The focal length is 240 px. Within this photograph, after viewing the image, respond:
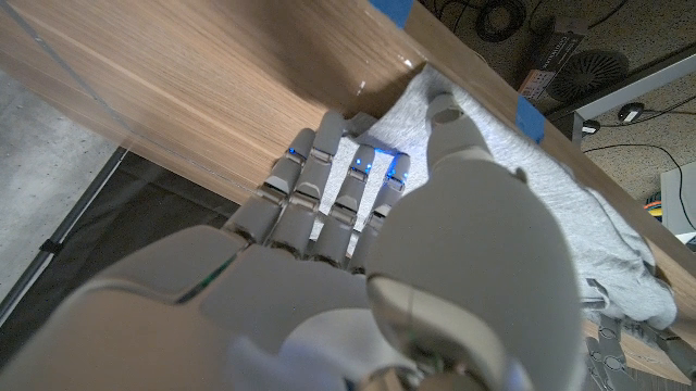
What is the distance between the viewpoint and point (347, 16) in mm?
116

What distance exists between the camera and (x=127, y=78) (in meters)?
0.271

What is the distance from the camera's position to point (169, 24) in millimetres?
168

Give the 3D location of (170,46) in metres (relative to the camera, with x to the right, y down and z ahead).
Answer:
(-0.136, -0.113, 0.189)

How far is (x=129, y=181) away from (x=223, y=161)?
1.564ft

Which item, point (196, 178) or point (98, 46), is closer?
point (98, 46)

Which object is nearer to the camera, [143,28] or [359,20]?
[359,20]

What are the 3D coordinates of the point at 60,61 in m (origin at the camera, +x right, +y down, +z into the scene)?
(-0.354, -0.162, 0.301)

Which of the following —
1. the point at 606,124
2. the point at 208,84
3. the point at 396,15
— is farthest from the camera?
the point at 606,124

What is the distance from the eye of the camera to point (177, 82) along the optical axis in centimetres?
23.3

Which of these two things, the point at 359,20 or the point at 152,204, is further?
the point at 152,204

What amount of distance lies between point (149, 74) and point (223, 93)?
0.306 feet

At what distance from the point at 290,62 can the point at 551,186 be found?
0.187 meters

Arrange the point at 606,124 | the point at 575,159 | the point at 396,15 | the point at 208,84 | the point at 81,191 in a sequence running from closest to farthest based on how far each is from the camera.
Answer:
the point at 396,15, the point at 575,159, the point at 208,84, the point at 81,191, the point at 606,124

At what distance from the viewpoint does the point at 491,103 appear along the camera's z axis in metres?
0.130

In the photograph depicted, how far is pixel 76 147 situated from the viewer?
0.623m

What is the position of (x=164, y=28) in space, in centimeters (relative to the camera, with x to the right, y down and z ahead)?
(-12.9, -11.5, 17.3)

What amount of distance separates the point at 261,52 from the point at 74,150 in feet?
2.600

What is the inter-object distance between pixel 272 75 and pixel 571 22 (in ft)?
3.166

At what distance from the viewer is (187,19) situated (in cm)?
15.8

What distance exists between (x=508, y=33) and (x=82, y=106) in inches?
44.40

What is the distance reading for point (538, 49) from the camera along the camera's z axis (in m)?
0.768

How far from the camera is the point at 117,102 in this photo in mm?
352
